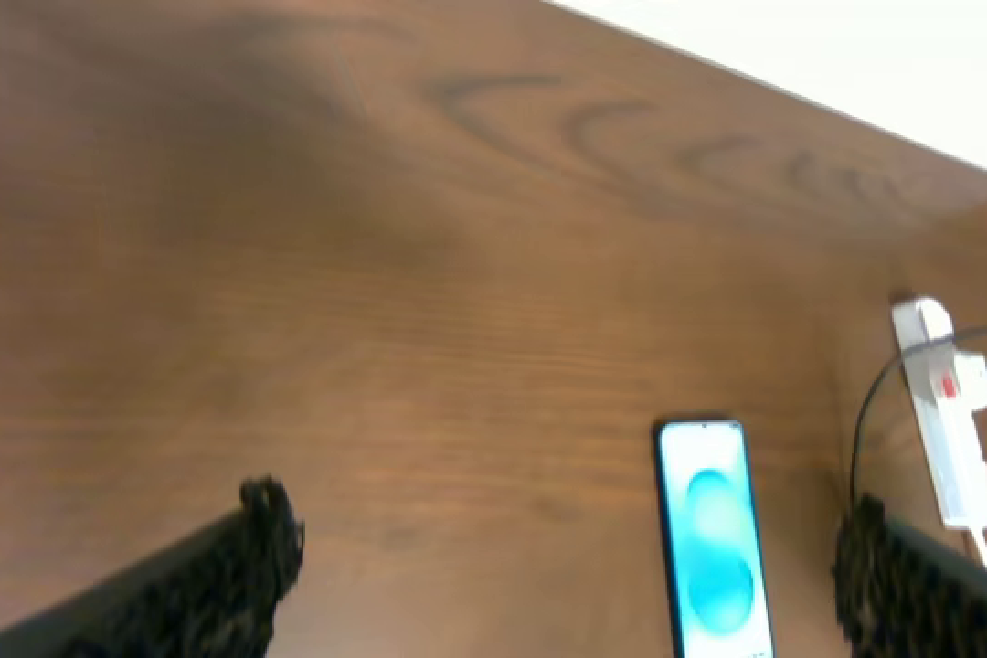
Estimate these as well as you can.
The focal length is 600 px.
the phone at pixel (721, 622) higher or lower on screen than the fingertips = lower
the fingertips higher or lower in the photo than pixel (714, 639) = higher
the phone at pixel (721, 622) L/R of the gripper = right
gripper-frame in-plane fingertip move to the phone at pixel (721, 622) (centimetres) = 9.6 right; 24.7 down
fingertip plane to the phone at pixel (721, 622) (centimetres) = 17.4
